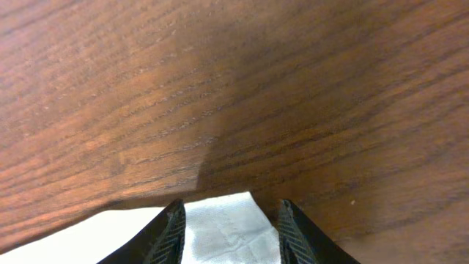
<question>How far are the gripper fingertips from the white cloth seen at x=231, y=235? I need it in millimetres.</question>
<answer>About 15 millimetres.</answer>
